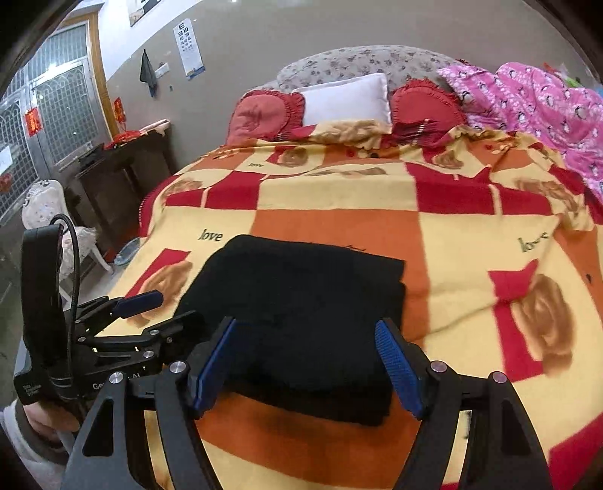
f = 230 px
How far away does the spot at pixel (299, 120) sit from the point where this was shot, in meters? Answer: Around 0.763 meters
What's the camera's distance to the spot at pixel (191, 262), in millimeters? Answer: Around 328 millimeters
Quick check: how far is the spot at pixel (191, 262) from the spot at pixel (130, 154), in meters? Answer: Around 1.663 meters
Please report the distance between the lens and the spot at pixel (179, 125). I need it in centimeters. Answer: Around 142.4 centimeters
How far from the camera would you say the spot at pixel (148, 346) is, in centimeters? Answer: Around 11.7 centimeters
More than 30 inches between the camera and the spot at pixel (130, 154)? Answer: Yes
